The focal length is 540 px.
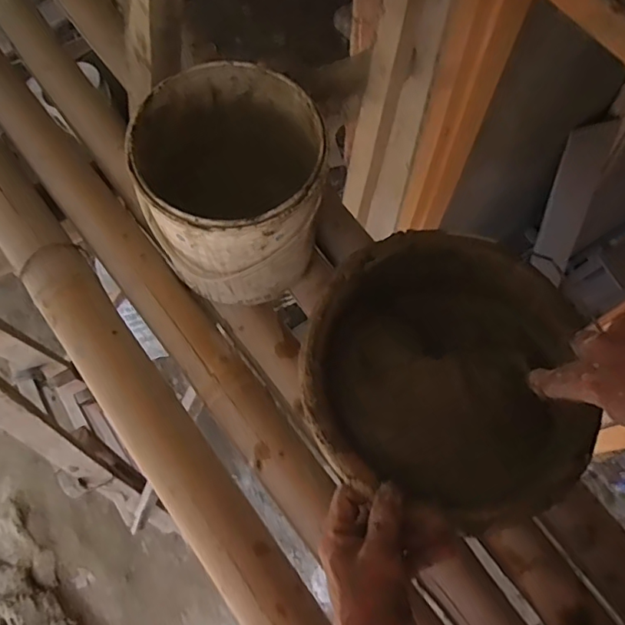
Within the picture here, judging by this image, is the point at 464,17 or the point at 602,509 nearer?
the point at 602,509

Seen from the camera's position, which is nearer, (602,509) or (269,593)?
(269,593)

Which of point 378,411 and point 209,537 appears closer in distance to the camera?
point 378,411

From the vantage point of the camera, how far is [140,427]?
0.55m

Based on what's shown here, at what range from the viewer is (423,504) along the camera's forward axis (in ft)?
1.36

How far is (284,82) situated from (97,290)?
328 mm

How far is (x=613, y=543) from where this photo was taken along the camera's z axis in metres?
0.56

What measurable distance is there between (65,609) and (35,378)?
130.2 centimetres

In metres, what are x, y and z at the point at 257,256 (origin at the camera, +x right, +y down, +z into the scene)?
(-0.053, -0.054, 0.520)

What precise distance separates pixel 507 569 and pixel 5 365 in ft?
4.06

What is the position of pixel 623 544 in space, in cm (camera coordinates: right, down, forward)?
(32.4, 24.2, 56.2)

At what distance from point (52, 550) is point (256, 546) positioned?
2173 millimetres

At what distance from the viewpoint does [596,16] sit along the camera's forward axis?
56.8cm

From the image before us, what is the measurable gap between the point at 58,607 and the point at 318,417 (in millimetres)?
2289

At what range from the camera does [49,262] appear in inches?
23.85

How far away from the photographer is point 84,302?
61.5 centimetres

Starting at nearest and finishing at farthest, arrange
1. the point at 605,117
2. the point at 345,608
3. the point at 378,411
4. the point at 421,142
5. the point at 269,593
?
the point at 345,608 → the point at 378,411 → the point at 269,593 → the point at 421,142 → the point at 605,117

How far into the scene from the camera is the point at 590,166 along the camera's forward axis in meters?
2.08

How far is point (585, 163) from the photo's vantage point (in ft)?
6.76

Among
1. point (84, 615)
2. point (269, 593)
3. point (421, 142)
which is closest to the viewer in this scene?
point (269, 593)

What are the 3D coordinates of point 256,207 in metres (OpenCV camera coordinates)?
(-0.063, -0.117, 0.603)

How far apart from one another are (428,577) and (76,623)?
2.14m

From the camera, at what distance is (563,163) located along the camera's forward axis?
2077mm
